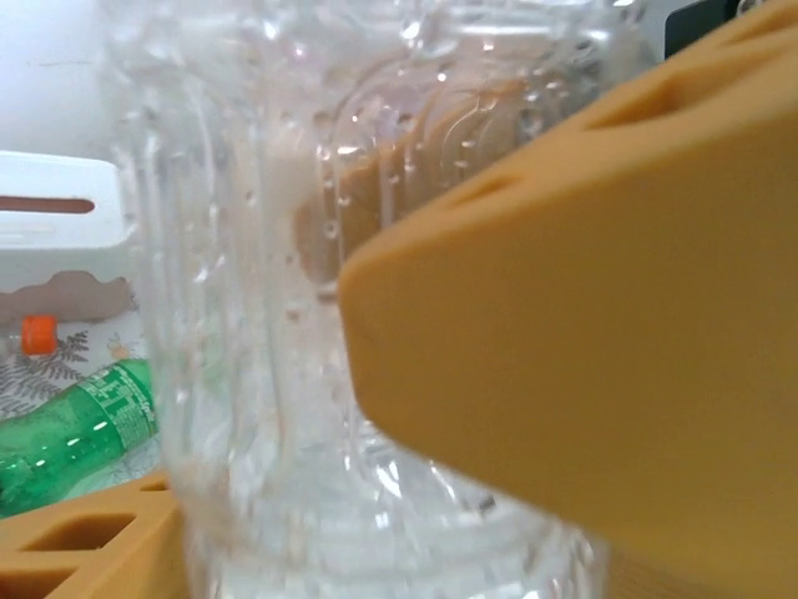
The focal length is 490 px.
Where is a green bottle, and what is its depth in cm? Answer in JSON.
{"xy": [97, 418], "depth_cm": 31.8}
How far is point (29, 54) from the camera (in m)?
0.456
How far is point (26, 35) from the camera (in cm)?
44.5
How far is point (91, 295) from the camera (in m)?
0.404
